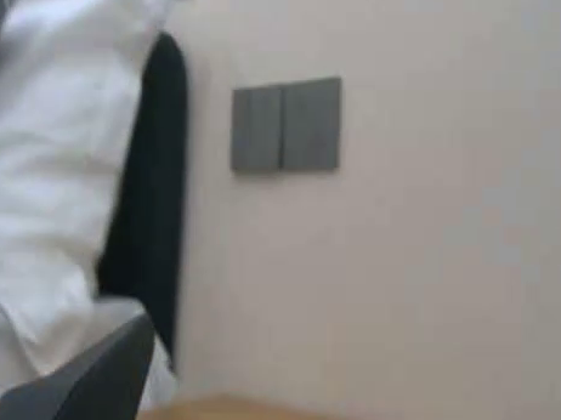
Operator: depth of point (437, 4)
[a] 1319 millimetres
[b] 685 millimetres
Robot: b
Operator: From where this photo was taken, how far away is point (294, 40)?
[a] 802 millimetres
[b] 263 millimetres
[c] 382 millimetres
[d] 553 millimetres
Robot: a
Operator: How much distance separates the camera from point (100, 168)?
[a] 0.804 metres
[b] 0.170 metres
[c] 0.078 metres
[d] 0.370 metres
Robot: a
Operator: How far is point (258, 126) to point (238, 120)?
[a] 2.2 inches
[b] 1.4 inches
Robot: b
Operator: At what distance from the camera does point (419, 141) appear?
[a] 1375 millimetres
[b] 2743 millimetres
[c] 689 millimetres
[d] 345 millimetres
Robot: c
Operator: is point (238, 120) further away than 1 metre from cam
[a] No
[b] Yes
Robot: a
